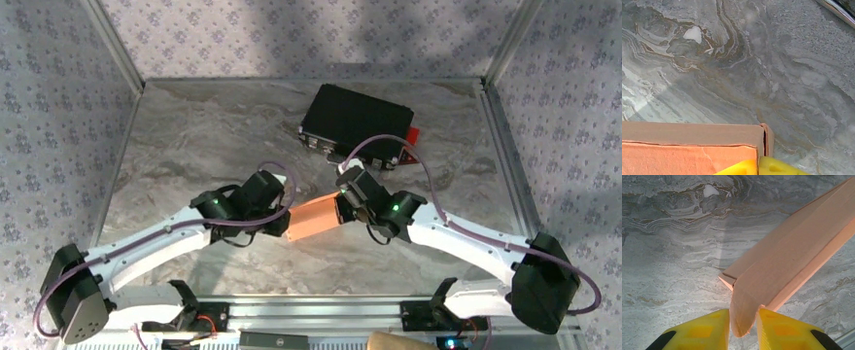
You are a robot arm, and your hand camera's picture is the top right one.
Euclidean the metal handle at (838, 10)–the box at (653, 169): 212 millimeters
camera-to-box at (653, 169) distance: 110 millimeters
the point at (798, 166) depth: 203 millimeters
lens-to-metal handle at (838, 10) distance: 222 millimeters
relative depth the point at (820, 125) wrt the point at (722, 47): -35 millimeters
